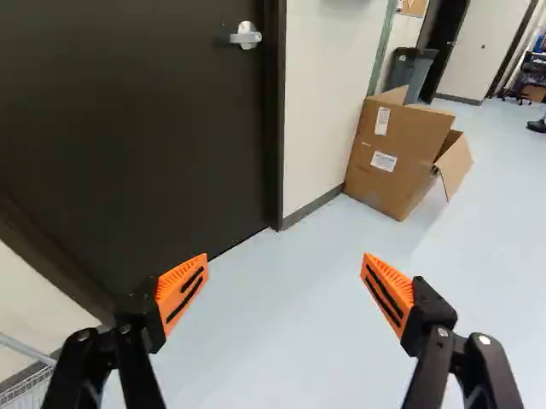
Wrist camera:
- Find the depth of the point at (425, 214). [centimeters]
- Around 143.9 cm.
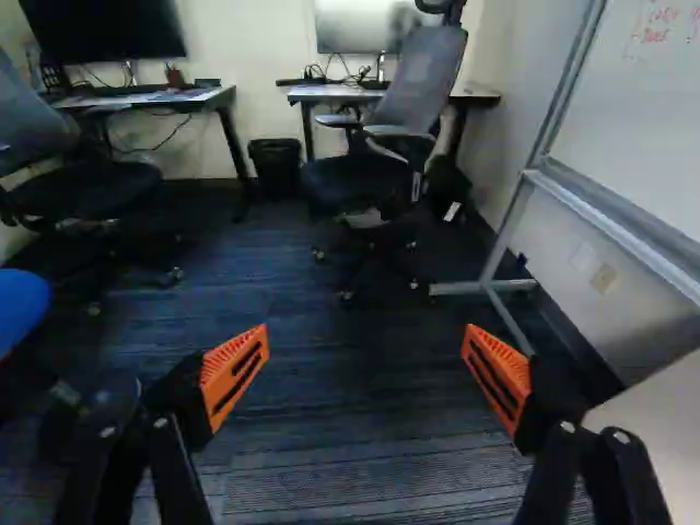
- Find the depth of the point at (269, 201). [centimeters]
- Around 207.1 cm.
